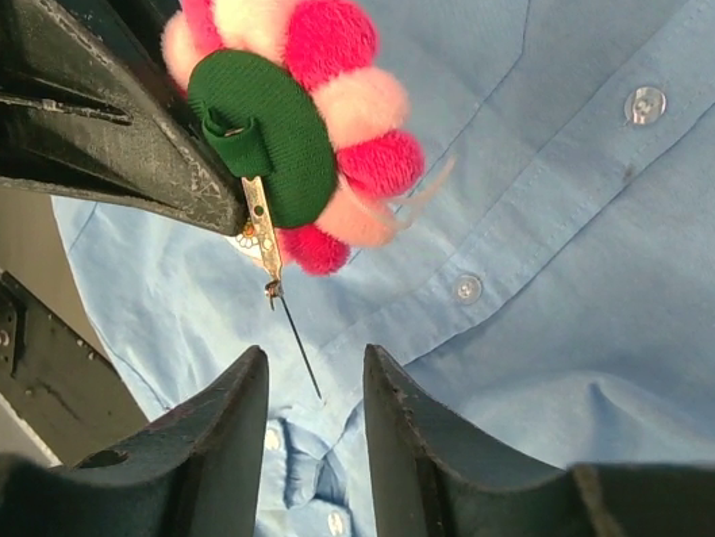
Query: Need the closer of point 433,137 and point 261,513 to the camera. Format: JSON
Result: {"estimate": "point 433,137"}
Query: What's the camera depth reading for point 157,94? In inches, please. Format: JSON
Result: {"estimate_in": 4.6}
Query: nearer the camera? point 349,38 or point 669,68
Format: JSON
Result: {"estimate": "point 349,38"}
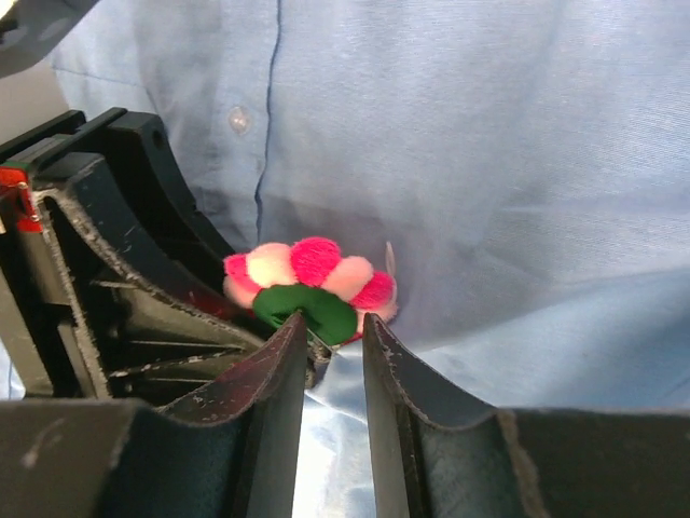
Query: Need the closer of point 631,113 and point 159,200 to the camera. Format: JSON
Result: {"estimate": "point 631,113"}
Query: What's the camera depth reading for point 188,96? In inches, please. Format: JSON
Result: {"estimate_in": 7.7}
Query: nearer the camera? point 231,448 or point 508,73
Format: JSON
Result: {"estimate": "point 231,448"}
